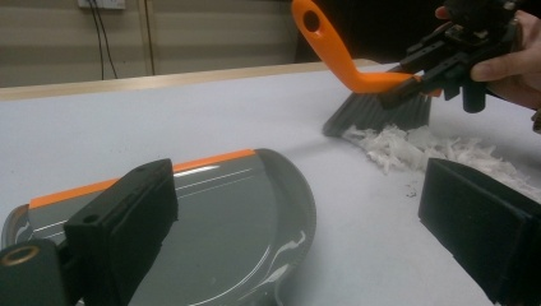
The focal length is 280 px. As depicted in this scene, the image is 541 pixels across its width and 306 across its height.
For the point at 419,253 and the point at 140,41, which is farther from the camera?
the point at 140,41

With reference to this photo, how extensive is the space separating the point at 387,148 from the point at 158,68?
4.620 ft

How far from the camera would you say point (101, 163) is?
240 millimetres

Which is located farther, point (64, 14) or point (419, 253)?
point (64, 14)

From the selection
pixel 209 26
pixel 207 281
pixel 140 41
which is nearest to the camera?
pixel 207 281

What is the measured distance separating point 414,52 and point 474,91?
0.277 ft

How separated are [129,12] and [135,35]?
0.099 meters

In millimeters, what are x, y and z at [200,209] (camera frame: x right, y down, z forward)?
(-52, 42, 207)

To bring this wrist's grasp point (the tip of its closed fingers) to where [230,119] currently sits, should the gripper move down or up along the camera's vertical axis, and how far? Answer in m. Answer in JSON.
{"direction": "up", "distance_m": 0.048}

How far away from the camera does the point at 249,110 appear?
1.177 feet

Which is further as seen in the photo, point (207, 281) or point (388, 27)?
point (388, 27)

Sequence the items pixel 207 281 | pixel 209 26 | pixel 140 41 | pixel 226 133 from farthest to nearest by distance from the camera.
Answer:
pixel 209 26
pixel 140 41
pixel 226 133
pixel 207 281

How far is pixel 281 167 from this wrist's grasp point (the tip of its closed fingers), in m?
0.129

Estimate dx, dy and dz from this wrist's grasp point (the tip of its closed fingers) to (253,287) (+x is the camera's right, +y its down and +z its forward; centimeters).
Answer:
(-2.0, 7.3, 5.1)

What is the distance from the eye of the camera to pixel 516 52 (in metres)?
0.274

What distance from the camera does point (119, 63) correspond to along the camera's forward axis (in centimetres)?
130.2

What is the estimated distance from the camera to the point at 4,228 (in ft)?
0.563

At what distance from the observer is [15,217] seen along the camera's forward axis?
0.572ft

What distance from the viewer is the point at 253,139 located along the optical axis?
30.2cm

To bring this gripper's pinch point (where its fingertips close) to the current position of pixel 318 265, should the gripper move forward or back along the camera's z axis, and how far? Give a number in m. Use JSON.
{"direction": "forward", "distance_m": 0.069}

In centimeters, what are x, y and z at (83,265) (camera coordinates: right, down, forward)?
(-4.0, 2.4, 5.8)

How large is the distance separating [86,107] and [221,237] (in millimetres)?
242

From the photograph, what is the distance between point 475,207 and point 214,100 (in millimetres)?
335

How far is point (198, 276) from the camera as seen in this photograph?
16.5 cm

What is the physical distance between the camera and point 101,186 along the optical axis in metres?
0.209

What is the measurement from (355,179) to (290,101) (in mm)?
173

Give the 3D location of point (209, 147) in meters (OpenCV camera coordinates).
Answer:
(-0.061, -0.006, 0.280)
